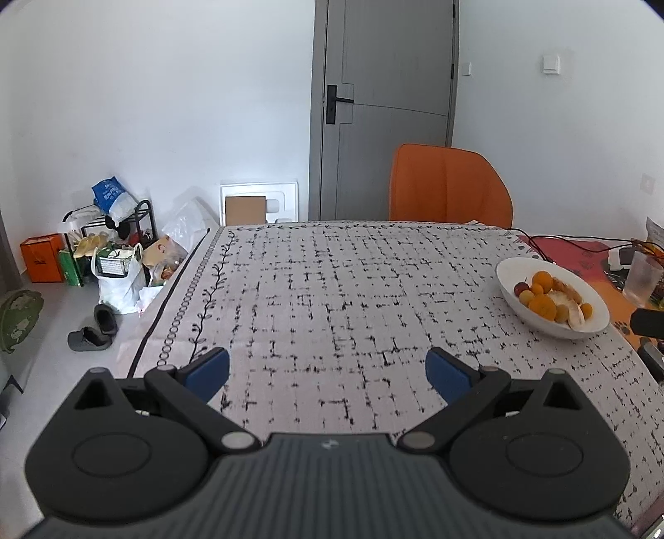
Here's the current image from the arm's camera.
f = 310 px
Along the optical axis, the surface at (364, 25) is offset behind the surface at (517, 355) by 100.0 centimetres.
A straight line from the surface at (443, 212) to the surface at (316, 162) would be 99.7 centimetres long.
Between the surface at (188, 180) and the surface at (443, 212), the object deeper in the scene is the surface at (188, 180).
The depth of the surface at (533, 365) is 29.2 centimetres.
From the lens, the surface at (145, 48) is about 117.8 centimetres away.
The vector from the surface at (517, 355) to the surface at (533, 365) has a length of 2.4 centimetres.
